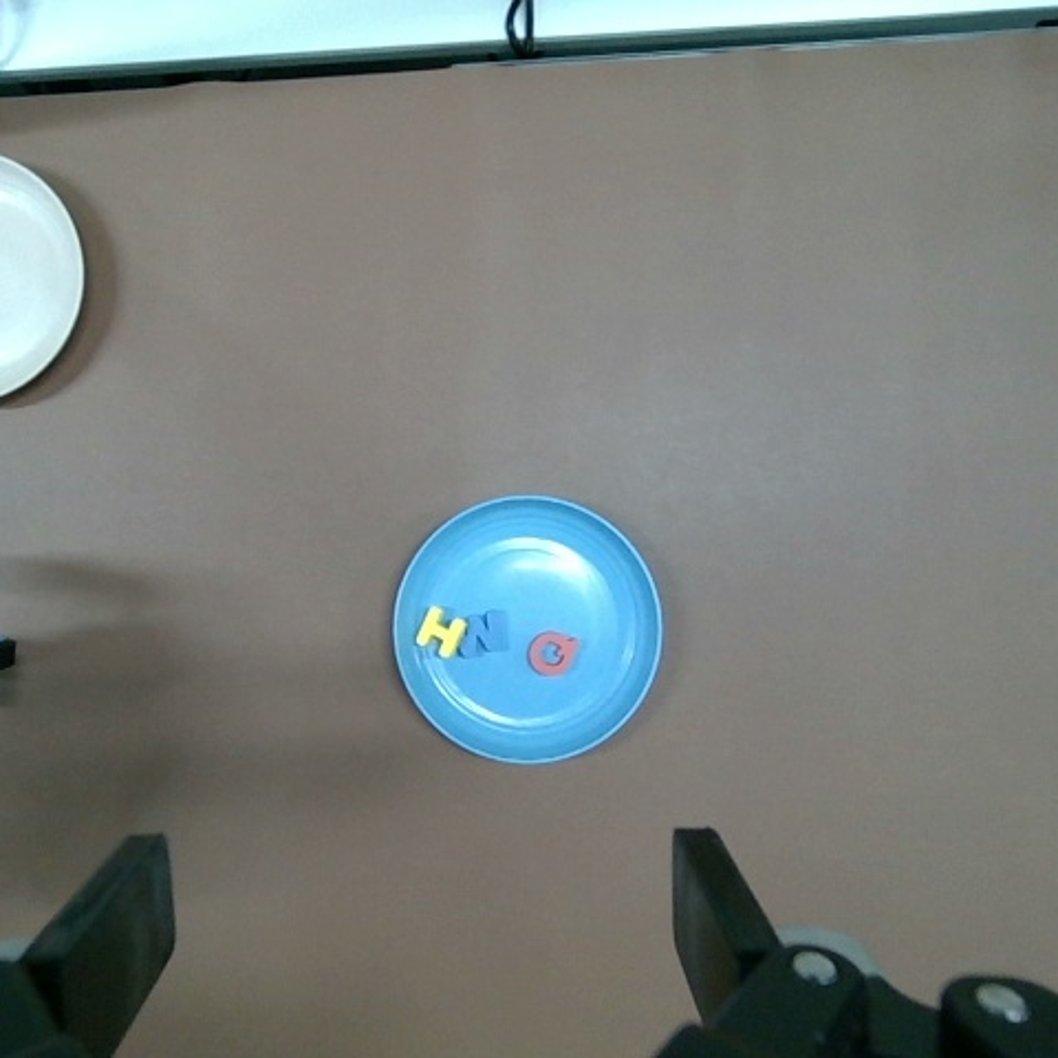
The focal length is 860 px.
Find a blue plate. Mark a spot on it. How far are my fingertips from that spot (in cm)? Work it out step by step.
Where the fingertips would meet: at (424, 843), depth ≈ 16.4 cm
Blue plate: at (527, 616), depth ≈ 64.8 cm
Ahead = object depth - fingertip depth = 64.8 - 16.4 = 48.4 cm
Right of the fingertips ≈ 4.6 cm
Down from the fingertips ≈ 0.3 cm
Total distance = √(ahead² + right² + down²) = √(48.4² + 4.6² + 0.3²) = 48.6 cm
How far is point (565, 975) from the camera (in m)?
0.651
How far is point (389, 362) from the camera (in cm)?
66.2
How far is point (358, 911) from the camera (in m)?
0.660
